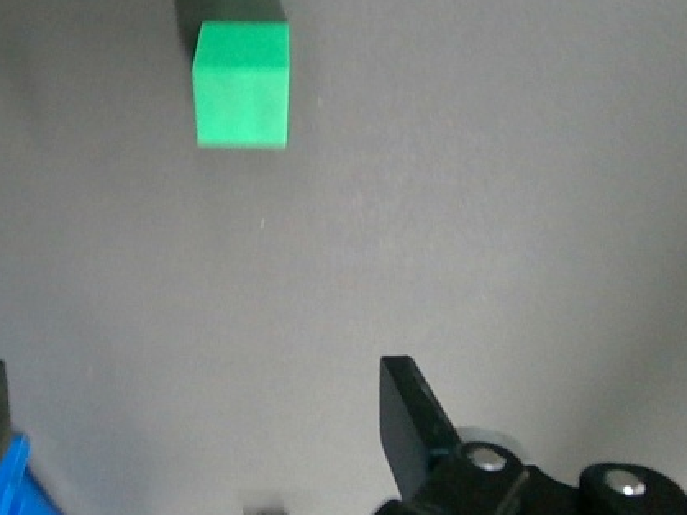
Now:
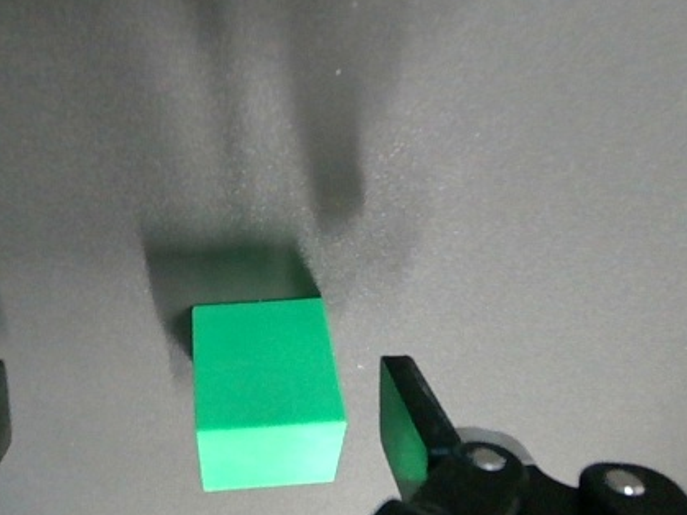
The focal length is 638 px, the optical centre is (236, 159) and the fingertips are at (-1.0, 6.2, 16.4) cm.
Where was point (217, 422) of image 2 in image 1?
[207, 65]
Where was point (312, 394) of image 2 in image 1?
[271, 59]
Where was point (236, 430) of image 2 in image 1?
[219, 69]
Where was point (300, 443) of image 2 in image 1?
[261, 95]
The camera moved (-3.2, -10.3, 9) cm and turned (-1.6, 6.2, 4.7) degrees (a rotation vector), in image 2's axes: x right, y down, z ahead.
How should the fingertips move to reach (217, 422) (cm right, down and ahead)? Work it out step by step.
Match in image 1: (207, 65)
Lens distortion: small
With the camera's turn undone = (207, 65) rotated by (1.6, -6.2, -4.7) degrees = (128, 51)
Shift in y = 51 - 422 = -371 px
Pixels from centre = 51 - 159 = -108 px
Depth = (focal length · move down - pixels from centre · move ahead) / shift = (638 · (-10.3) - (-108) · 9) / (-371) = (-6571.4 - (-972)) / (-371) = -5599.4 / (-371) = 15.1 cm
Right of the camera = (x - centre x) · depth / focal length = (217 - 236) · 15.1 / 638 = -0.4 cm
Down from the camera = (y - centre y) · depth / focal length = (422 - 159) · 15.1 / 638 = 6.2 cm
From the fingertips = (right, down, depth) - fingertips = (-0.4, 6.2, 15.1) - (-1.0, 6.2, 16.4) = (0.6, 0.0, -1.3) cm
Between the fingers? yes
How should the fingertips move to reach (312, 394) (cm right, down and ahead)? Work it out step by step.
Match in image 1: (271, 59)
Lens distortion: small
With the camera's turn undone = (271, 59) rotated by (1.6, -6.2, -4.7) degrees = (193, 41)
Shift in y = 41 - 394 = -353 px
Pixels from centre = 41 - 159 = -118 px
Depth = (focal length · move down - pixels from centre · move ahead) / shift = (638 · (-10.3) - (-118) · 9) / (-353) = (-6571.4 - (-1062)) / (-353) = -5509.4 / (-353) = 15.6 cm
Right of the camera = (x - centre x) · depth / focal length = (312 - 236) · 15.6 / 638 = 1.9 cm
Down from the camera = (y - centre y) · depth / focal length = (394 - 159) · 15.6 / 638 = 5.7 cm
From the fingertips = (right, down, depth) - fingertips = (1.9, 5.7, 15.6) - (-1.0, 6.2, 16.4) = (2.9, -0.5, -0.8) cm
Between the fingers? maybe
